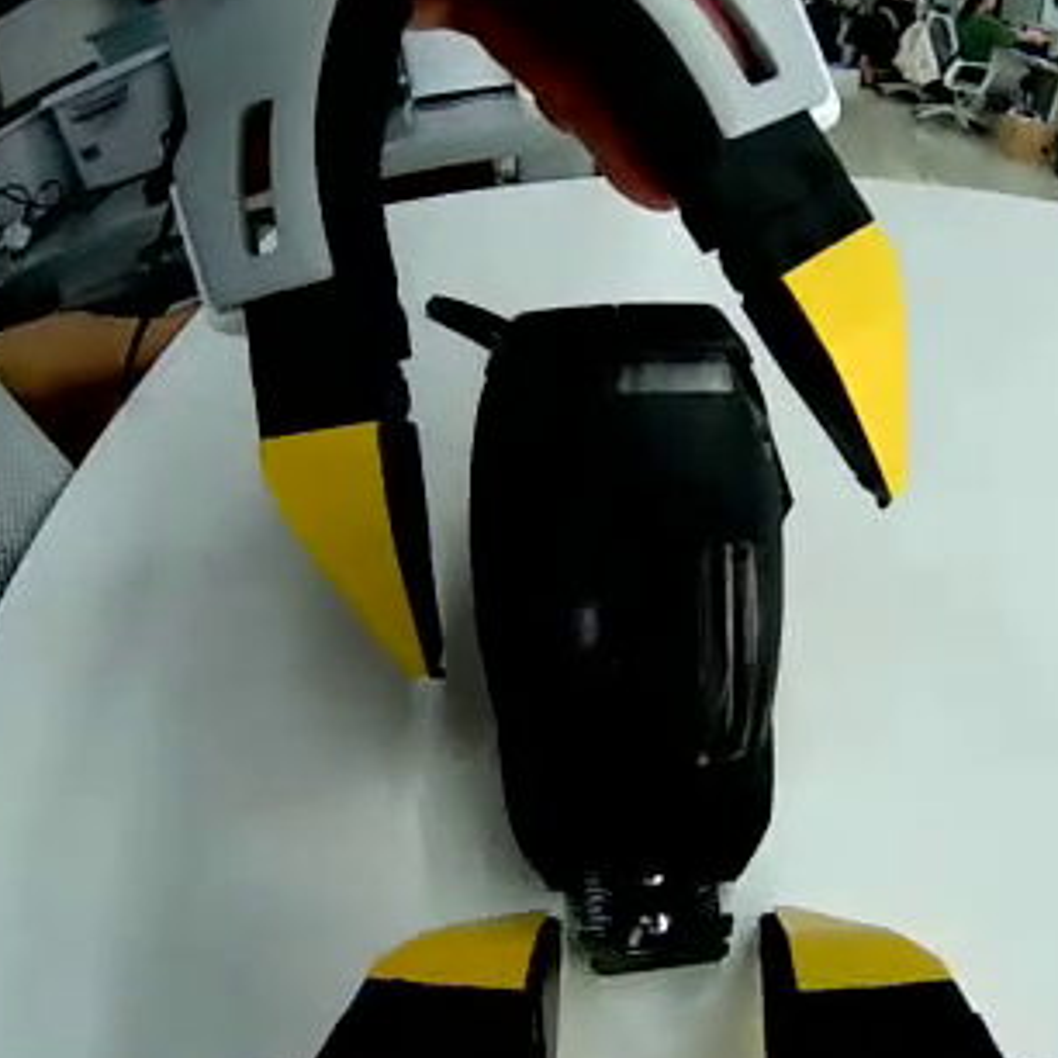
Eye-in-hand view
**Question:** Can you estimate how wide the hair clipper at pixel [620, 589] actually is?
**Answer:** 46 mm

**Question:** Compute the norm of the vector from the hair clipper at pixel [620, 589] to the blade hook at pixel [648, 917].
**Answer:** 56 mm

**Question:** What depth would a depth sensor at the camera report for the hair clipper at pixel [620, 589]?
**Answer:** 101 mm

